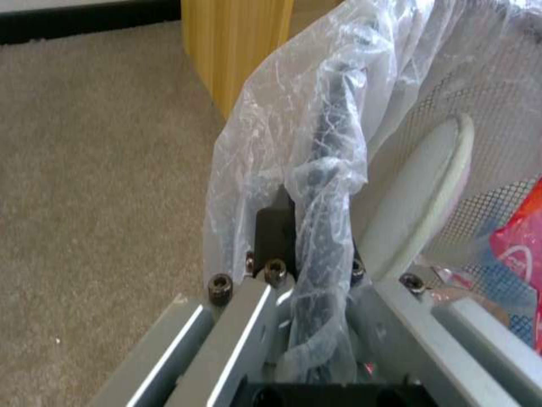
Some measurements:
Report the depth value at point 285,87.
[A] 0.14 meters
[B] 0.29 meters
A
From where this photo was taken, how far away is point 197,257?
[A] 0.25 meters
[B] 0.14 meters
[C] 0.46 meters
C
how far away is point 105,170 from point 115,311
[A] 0.22 meters
[B] 0.11 meters
A
